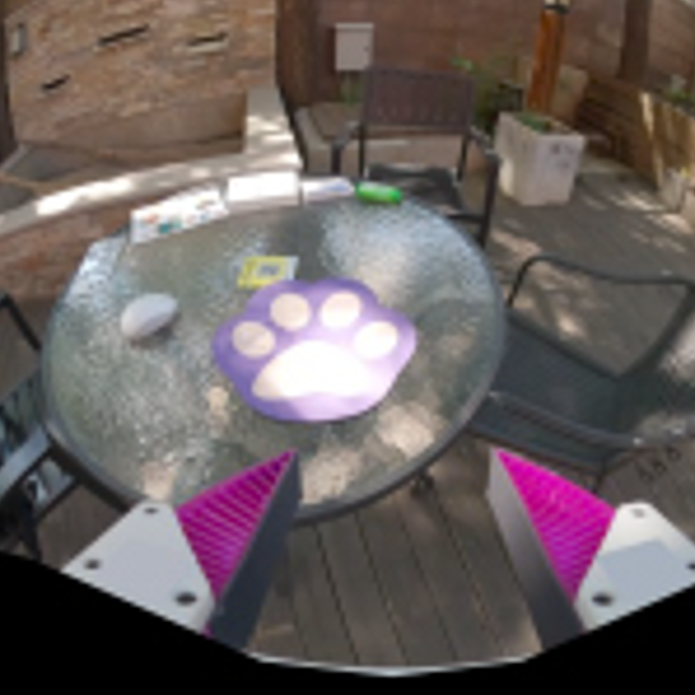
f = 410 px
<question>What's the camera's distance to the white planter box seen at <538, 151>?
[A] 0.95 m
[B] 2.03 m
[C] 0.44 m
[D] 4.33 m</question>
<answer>B</answer>
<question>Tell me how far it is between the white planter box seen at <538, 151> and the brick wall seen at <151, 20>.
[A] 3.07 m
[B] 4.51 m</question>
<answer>A</answer>
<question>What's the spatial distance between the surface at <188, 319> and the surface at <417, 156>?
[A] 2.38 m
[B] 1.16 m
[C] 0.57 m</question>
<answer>A</answer>
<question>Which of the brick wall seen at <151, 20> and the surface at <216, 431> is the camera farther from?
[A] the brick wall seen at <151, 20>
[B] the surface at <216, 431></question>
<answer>A</answer>
